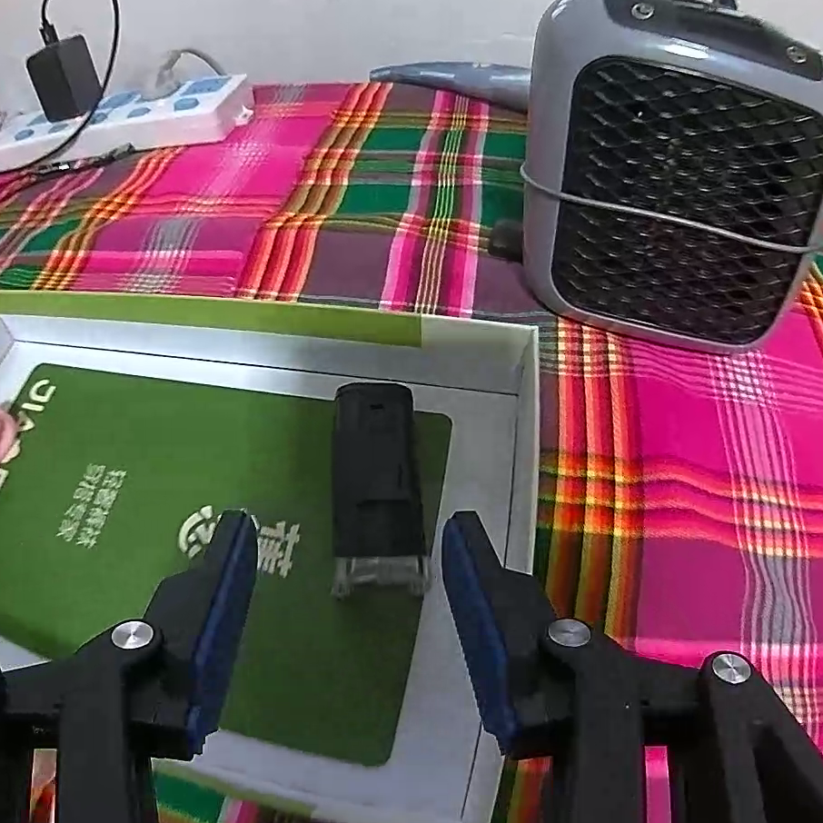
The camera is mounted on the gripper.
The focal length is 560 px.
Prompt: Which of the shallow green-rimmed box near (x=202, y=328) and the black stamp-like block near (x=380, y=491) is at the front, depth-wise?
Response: black stamp-like block

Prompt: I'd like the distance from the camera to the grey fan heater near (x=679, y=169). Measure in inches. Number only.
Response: 5.6

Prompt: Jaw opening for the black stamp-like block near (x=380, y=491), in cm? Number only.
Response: 2.5

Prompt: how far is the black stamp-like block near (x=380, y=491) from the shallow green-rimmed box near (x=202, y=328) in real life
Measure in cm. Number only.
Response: 9.6

